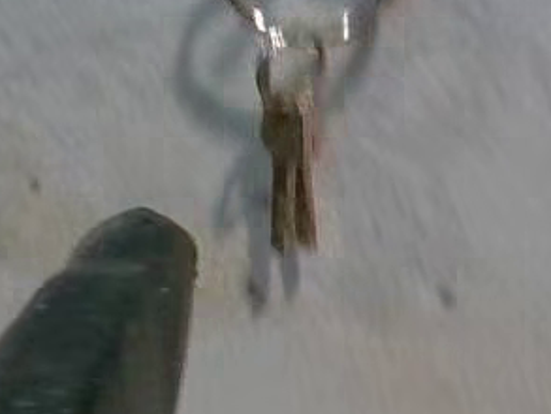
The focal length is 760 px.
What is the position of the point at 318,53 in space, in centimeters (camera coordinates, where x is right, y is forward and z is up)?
(0.9, 16.0, 3.2)

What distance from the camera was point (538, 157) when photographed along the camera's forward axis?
152mm

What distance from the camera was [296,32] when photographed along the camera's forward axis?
0.160 m

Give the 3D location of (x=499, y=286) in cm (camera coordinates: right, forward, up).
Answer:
(5.0, 16.7, -1.8)

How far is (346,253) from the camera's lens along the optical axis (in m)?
0.178

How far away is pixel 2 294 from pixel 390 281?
11.3cm

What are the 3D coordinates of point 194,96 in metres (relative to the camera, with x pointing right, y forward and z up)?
(-0.018, 0.175, 0.025)

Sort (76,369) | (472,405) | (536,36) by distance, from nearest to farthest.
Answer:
1. (76,369)
2. (536,36)
3. (472,405)

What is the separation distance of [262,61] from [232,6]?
13 millimetres

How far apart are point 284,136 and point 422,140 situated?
3.1cm

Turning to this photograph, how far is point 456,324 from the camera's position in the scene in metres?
0.175

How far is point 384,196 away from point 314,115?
0.077ft

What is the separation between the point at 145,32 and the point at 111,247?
92 mm

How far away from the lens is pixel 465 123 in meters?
0.155

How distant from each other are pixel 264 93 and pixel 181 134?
24 millimetres

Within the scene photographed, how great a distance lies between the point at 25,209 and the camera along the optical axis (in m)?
0.208

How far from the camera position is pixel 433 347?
18.0 cm

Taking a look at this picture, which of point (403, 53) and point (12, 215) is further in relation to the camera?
point (12, 215)

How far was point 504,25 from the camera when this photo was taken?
0.145 metres

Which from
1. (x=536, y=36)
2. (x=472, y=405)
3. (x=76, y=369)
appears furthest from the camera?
(x=472, y=405)

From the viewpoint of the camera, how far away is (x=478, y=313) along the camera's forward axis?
0.171 meters

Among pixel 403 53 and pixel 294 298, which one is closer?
pixel 403 53

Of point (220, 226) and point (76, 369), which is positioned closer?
point (76, 369)
